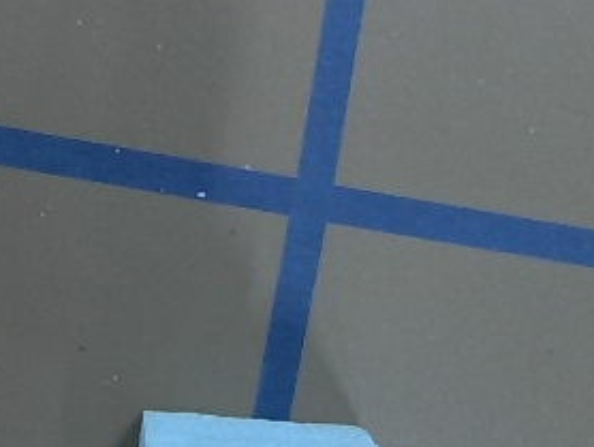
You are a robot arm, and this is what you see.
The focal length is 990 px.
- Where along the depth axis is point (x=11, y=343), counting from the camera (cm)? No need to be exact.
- 25 cm
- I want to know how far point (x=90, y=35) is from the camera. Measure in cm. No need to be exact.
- 24 cm
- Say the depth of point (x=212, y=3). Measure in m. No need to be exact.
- 0.24 m
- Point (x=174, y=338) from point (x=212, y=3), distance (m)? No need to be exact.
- 0.09 m
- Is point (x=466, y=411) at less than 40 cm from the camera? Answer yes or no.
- yes
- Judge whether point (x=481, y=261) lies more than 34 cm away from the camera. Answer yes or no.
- no
